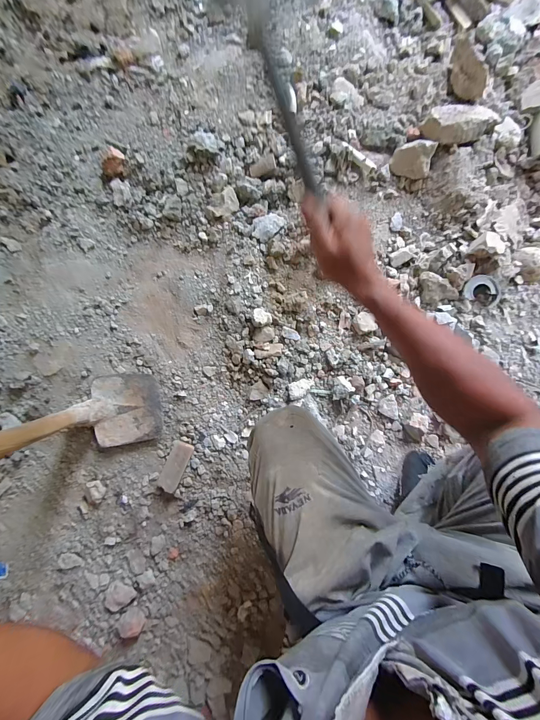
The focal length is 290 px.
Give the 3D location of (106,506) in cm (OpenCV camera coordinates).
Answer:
(-40.9, 36.7, 73.3)

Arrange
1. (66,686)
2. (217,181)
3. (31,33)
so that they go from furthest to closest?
(31,33), (217,181), (66,686)

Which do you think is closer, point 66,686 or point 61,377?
point 66,686

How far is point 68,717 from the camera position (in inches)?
9.11

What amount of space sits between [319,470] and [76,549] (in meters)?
0.70

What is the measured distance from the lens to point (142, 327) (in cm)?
73.1

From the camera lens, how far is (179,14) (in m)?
0.74

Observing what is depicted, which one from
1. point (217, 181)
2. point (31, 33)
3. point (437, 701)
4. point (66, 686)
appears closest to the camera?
point (437, 701)

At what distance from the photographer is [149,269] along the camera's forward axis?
741mm

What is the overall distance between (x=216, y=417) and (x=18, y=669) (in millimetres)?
504

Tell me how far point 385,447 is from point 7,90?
1.33 meters

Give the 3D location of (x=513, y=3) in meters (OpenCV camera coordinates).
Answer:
(0.623, -0.913, 0.751)

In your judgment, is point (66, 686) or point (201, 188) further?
point (201, 188)

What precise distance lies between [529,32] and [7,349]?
1.51 metres

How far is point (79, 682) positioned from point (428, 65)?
3.985 ft

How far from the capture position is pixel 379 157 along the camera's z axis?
69.1cm

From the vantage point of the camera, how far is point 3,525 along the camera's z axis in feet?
2.44

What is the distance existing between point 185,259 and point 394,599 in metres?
0.75

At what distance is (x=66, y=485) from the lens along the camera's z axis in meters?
0.73

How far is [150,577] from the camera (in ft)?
2.40

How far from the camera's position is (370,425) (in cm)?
72.5

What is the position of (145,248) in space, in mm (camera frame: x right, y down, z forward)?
(-314, -282, 741)

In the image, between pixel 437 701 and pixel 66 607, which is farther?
pixel 66 607
